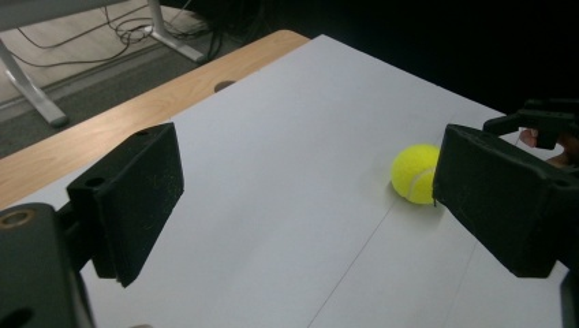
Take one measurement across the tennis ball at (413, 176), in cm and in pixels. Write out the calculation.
True span ≈ 6.1 cm
Opposite edges: (410, 201), (417, 145)
Span in the image = √((417 − 410)² + (201 − 145)²) = 56 px
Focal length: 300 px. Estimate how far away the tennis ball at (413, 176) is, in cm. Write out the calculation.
Distance = focal length × true span ÷ span in the image = 300 × 6.1 ÷ 56 = 32.7 cm
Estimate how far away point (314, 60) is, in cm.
55.0
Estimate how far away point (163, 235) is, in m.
0.289
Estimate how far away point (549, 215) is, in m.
0.062
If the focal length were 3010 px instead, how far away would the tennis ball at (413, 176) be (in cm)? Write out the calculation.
Distance = focal length × true span ÷ span in the image = 3010 × 6.1 ÷ 56 = 327.9 cm
